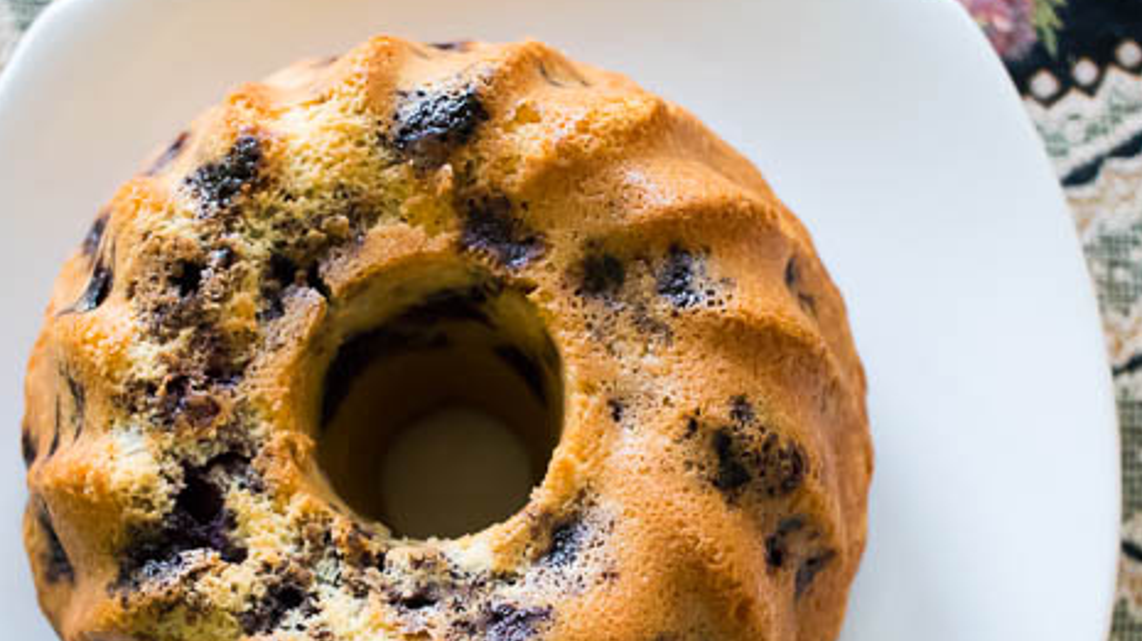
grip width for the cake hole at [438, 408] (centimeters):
7
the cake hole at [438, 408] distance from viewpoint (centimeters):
66
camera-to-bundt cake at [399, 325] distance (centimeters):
59
